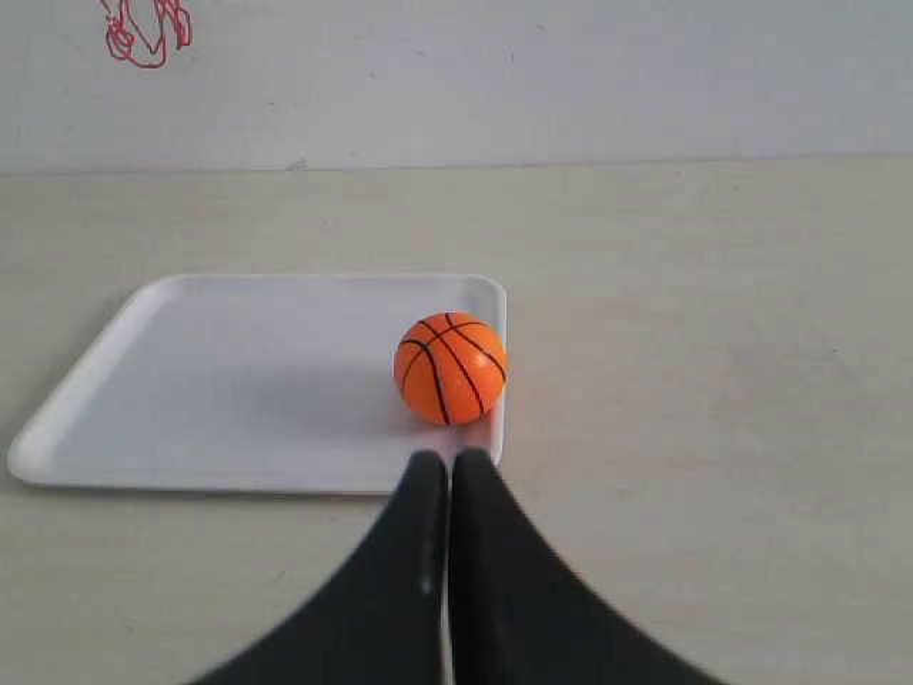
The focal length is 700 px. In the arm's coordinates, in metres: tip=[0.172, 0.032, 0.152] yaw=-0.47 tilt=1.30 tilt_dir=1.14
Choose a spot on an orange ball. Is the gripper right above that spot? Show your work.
Orange ball: pixel (450, 368)
Going straight down, the gripper lands: below the image
Gap right in the image ≈ -0.013 m
Gap up in the image ≈ 0.187 m
Image right, in the arm's axes = (cos(yaw), sin(yaw)) = (cos(-0.47), sin(-0.47)) = (0.892, -0.453)
Image up, in the arm's axes = (-sin(yaw), cos(yaw)) = (0.453, 0.892)
Move = gap right · image right + gap up · image up = -0.013 · (0.892, -0.453) + 0.187 · (0.453, 0.892) = (0.073, 0.173) m
Goal = tip + move = (0.172, 0.032) + (0.073, 0.173) = (0.245, 0.205) m
Distance to move = √(0.073² + 0.173²) = 0.188 m
Lined up (within 0.02 m)? 0.188 ≥ 0.02, so no
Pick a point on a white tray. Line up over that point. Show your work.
White tray: pixel (228, 386)
Going straight down, the gripper lands: below the image
Gap right in the image ≈ -0.151 m
Gap up in the image ≈ 0.241 m
Image right, in the arm's axes = (cos(yaw), sin(yaw)) = (cos(-0.47), sin(-0.47)) = (0.892, -0.453)
Image up, in the arm's axes = (-sin(yaw), cos(yaw)) = (0.453, 0.892)
Move = gap right · image right + gap up · image up = -0.151 · (0.892, -0.453) + 0.241 · (0.453, 0.892) = (-0.026, 0.283) m
Goal = tip + move = (0.172, 0.032) + (-0.026, 0.283) = (0.146, 0.315) m
Distance to move = √((-0.026)² + 0.283²) = 0.284 m
Lined up already (within 0.02 m)? 0.284 ≥ 0.02, so no
